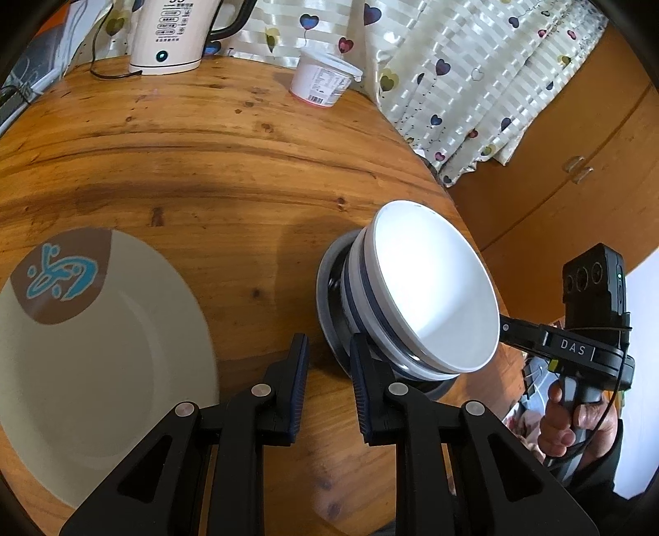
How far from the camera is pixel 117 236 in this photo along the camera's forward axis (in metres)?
0.101

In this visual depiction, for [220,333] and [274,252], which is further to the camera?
[274,252]

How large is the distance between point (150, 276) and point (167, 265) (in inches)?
0.43

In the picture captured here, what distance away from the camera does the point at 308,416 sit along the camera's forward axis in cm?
13.9

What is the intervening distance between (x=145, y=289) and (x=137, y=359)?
35 mm

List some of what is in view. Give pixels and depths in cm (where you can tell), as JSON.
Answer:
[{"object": "wooden desk", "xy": [206, 165], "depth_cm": 19.6}, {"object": "cream plate", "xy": [103, 351]}]

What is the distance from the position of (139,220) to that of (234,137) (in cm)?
14.6

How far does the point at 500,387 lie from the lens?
9.26 inches

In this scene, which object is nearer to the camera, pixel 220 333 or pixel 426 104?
pixel 220 333

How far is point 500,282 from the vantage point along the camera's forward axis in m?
0.855

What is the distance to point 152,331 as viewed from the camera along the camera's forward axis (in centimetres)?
9.8

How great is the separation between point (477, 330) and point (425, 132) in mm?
941

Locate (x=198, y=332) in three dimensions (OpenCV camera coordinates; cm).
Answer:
(-6.1, 2.6, 10.6)

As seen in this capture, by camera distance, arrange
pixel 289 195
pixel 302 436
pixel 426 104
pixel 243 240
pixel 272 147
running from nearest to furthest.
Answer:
pixel 302 436
pixel 243 240
pixel 289 195
pixel 272 147
pixel 426 104

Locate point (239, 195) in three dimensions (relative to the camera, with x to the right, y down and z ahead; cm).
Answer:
(-7.4, -6.8, 19.7)

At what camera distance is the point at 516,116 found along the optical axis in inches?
23.19

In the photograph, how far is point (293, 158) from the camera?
25.5 centimetres

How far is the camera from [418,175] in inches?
15.46
